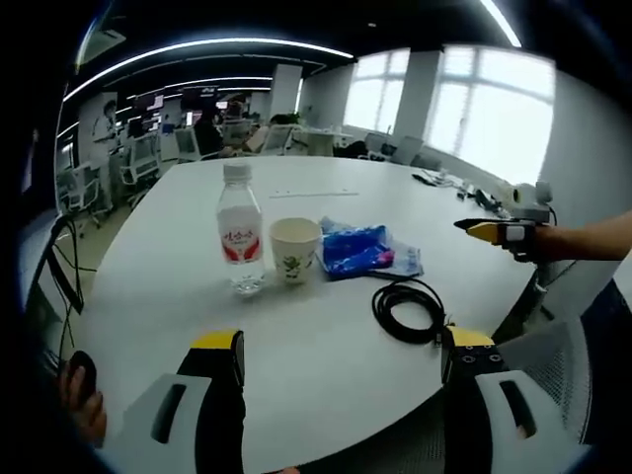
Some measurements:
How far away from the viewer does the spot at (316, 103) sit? 4983 millimetres
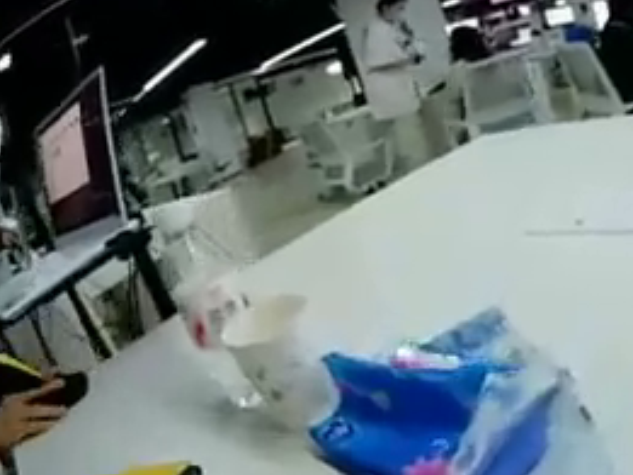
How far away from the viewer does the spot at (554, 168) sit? 747 millimetres
